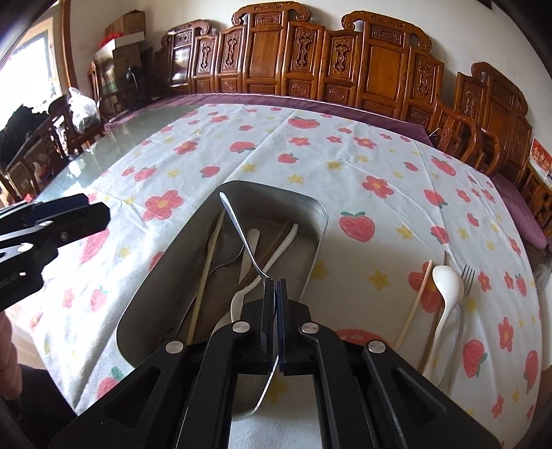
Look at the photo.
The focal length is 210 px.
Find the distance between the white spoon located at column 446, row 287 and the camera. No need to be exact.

Approximately 0.17 meters.

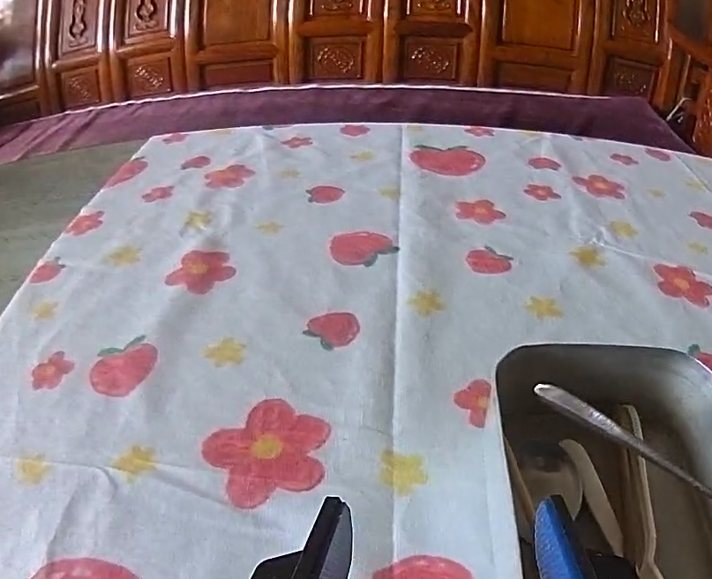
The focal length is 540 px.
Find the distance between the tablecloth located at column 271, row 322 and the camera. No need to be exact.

Approximately 0.36 meters.

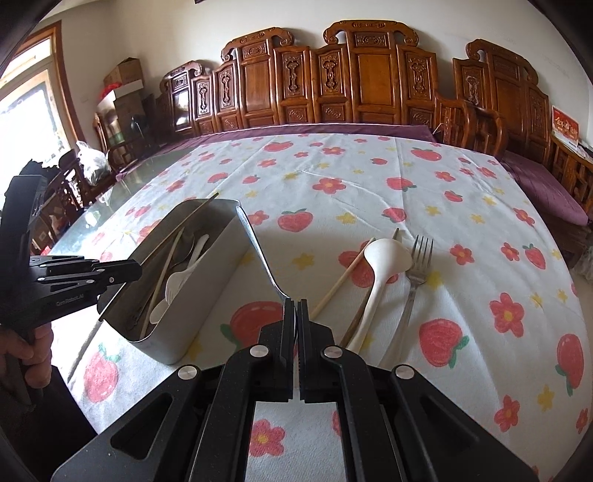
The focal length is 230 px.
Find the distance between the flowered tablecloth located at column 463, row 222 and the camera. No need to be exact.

Approximately 0.27 meters.

